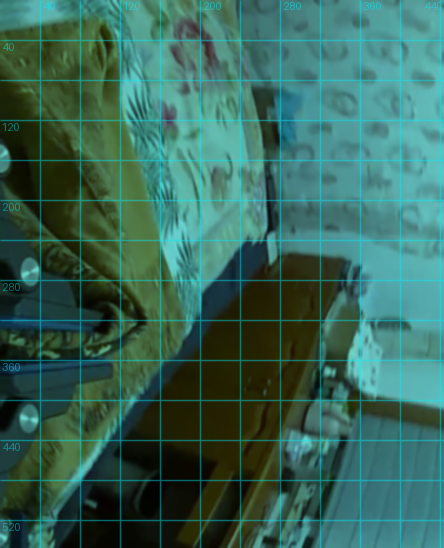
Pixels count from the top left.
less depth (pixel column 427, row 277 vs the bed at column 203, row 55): The bed at column 203, row 55
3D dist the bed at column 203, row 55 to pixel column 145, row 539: 1.4 metres
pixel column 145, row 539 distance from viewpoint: 0.8 metres
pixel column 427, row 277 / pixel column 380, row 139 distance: 0.9 metres
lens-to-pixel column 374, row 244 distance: 2.1 metres
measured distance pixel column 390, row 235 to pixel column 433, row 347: 0.7 metres
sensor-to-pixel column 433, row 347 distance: 1.9 metres
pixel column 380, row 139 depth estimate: 1.8 metres
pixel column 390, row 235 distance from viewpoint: 2.0 metres
